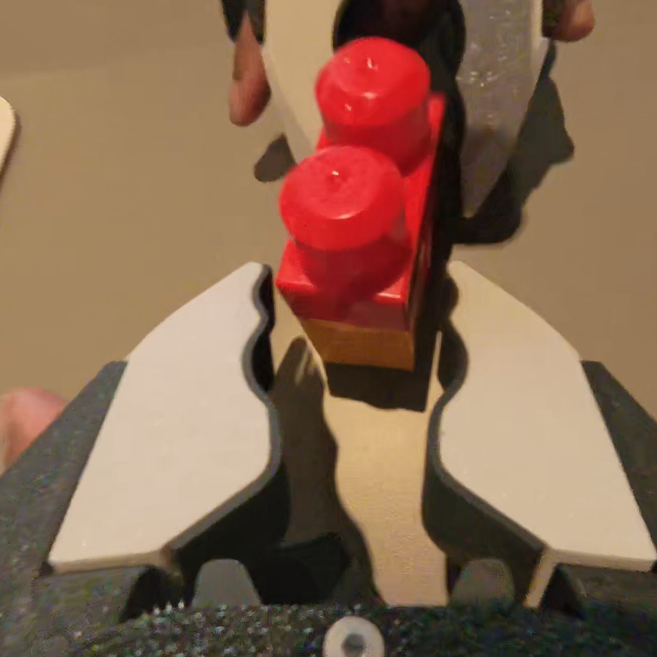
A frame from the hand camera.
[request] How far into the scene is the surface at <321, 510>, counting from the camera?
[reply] It's about 15.1 centimeters away.
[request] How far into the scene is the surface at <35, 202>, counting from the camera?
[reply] It's about 21.8 centimeters away.
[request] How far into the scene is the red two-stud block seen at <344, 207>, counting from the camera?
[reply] It's about 9.6 centimeters away.
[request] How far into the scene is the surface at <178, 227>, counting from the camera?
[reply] It's about 20.0 centimeters away.
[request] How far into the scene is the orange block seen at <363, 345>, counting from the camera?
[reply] It's about 14.3 centimeters away.
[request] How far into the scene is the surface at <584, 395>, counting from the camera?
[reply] It's about 8.2 centimeters away.
